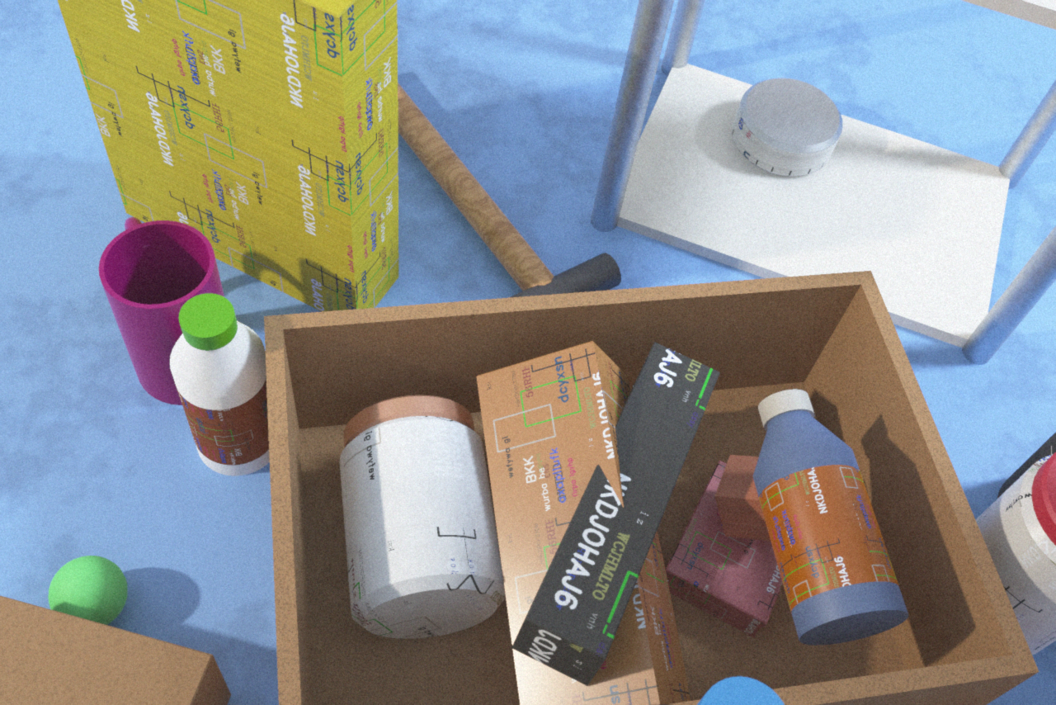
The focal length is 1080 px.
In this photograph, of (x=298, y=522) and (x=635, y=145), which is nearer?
(x=298, y=522)

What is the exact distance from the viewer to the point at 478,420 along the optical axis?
736 mm

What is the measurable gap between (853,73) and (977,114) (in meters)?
0.114

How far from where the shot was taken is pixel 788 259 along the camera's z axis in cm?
83.2

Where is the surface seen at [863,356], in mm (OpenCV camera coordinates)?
(214, 2, 689)

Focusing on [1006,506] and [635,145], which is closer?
[1006,506]

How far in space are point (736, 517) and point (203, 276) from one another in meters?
0.374

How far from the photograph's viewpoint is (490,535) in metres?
0.617

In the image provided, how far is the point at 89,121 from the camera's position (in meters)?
0.856

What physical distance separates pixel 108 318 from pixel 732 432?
44.4 centimetres

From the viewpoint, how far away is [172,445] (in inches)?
27.85

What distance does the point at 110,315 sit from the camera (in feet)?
2.487

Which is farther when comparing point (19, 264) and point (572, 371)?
point (19, 264)

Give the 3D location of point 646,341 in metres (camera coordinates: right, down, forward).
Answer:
(0.077, -0.007, 0.698)

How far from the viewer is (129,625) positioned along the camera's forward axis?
640 millimetres

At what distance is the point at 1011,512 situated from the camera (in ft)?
1.984

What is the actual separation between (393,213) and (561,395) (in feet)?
0.634
